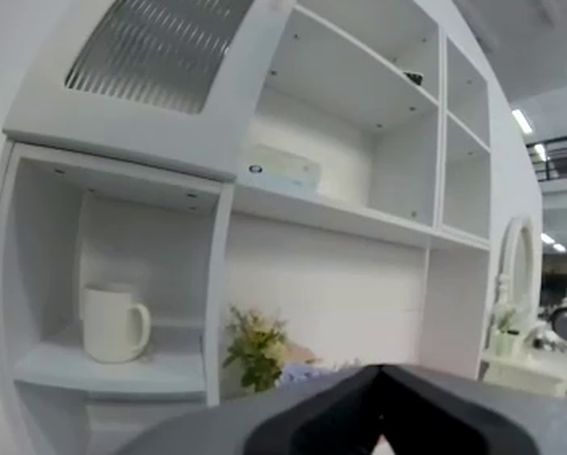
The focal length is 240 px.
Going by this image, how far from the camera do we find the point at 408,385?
7.0 centimetres

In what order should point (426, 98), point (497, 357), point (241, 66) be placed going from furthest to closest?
1. point (497, 357)
2. point (426, 98)
3. point (241, 66)

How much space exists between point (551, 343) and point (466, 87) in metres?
1.510

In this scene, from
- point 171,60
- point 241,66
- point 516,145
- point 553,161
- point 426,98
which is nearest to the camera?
point 171,60

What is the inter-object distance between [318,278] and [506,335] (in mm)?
1070

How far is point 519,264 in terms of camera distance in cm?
108.0

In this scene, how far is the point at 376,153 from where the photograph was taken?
65.6 cm

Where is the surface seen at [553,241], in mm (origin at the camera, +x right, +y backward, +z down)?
(5424, -2947, 194)

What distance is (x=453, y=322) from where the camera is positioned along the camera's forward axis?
59.2cm

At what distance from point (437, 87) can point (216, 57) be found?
0.503 meters

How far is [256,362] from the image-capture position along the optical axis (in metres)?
0.453

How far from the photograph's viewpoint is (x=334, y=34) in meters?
0.373

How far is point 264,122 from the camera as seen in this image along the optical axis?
569 mm

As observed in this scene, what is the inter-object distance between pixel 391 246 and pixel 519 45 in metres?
4.379

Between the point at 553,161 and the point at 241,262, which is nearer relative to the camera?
the point at 241,262

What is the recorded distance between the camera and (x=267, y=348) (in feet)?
1.525

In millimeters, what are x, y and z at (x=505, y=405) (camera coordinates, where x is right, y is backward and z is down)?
(63, -41, 56)

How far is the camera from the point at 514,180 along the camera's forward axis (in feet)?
3.617

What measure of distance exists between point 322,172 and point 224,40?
385mm

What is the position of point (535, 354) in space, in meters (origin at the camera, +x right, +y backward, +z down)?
(1.226, -0.682, 0.660)

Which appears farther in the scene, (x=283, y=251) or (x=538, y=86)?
(x=538, y=86)

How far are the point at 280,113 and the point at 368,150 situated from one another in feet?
0.902

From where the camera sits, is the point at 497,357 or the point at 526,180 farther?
the point at 526,180
